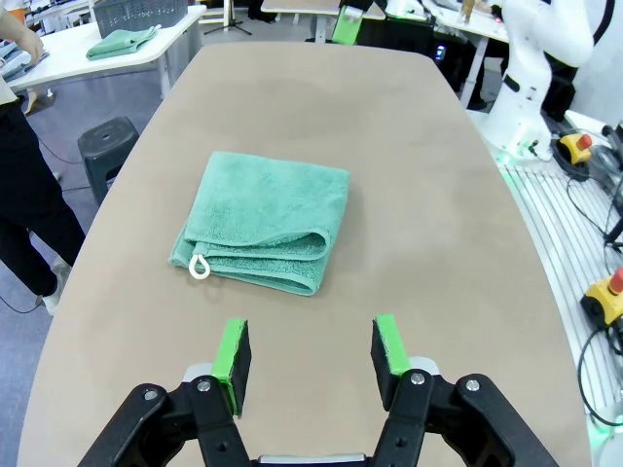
sensor-to-towel at (268, 219) distance: 0.40 meters
point (300, 127) depth value: 0.55 meters
point (380, 53) to the towel at (268, 219) straight line: 0.65 meters
estimated 3D distance, point (368, 261) to point (159, 309): 0.23 meters
point (153, 261) depth value: 0.38 meters
